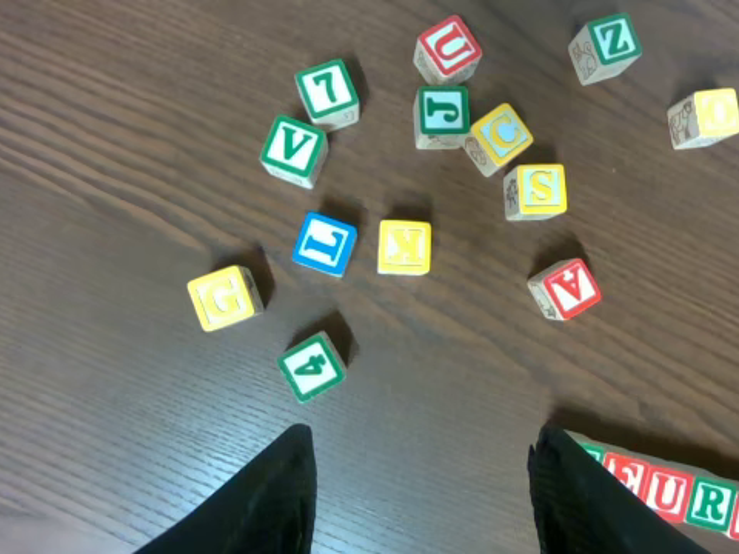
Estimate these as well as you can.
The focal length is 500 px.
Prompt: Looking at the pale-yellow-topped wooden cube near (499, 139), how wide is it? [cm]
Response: Looks like 3.7 cm.

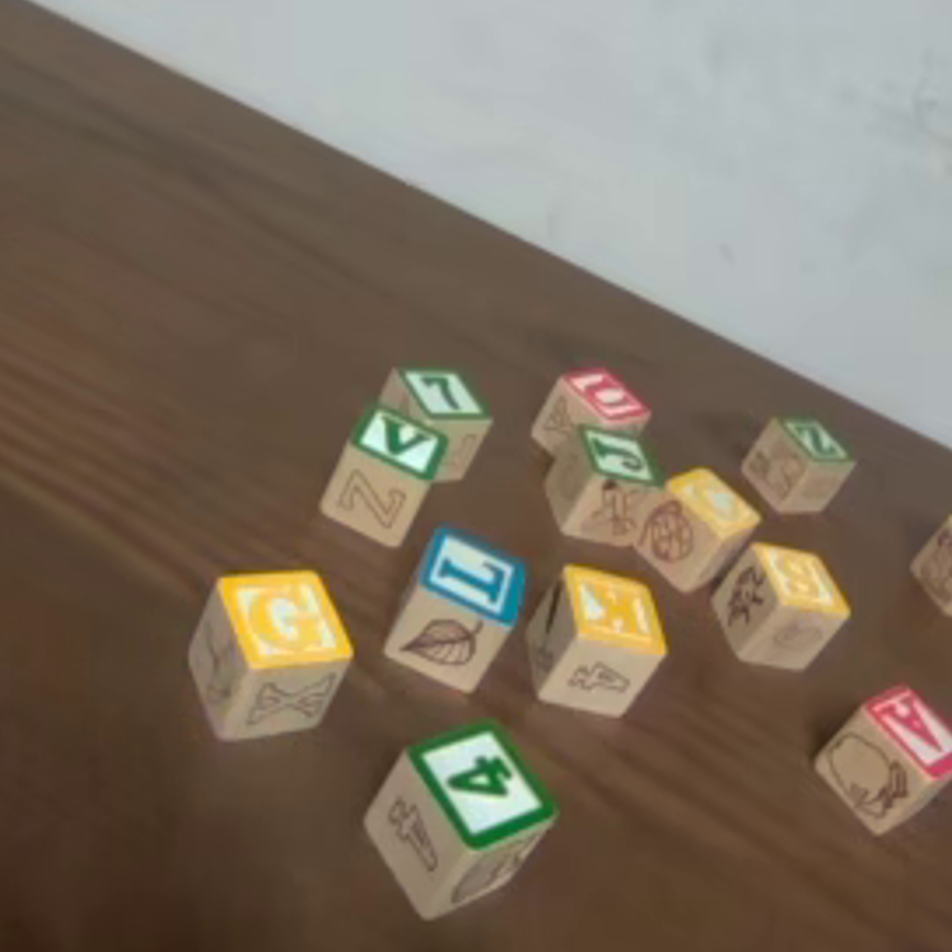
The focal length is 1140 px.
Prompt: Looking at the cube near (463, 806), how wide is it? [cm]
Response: Looks like 4.2 cm.

